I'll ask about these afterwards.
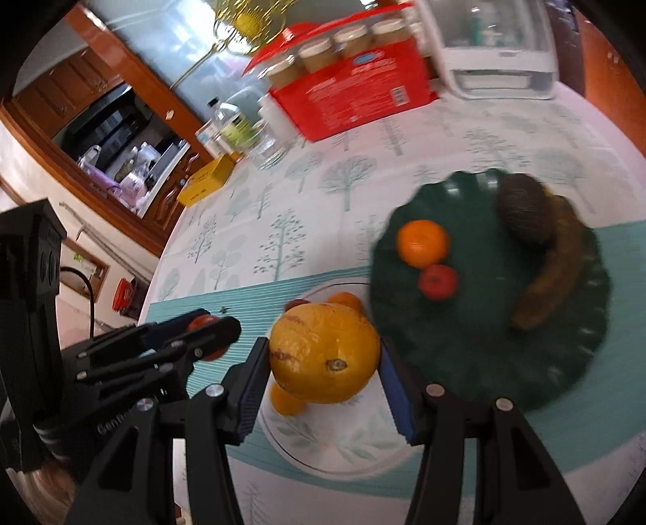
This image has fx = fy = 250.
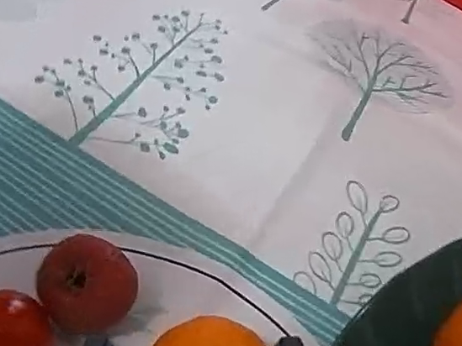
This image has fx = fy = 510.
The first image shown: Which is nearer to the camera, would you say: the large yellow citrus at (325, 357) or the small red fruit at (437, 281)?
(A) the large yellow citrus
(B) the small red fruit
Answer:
A
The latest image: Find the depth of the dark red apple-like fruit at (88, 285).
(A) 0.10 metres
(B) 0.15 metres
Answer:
B
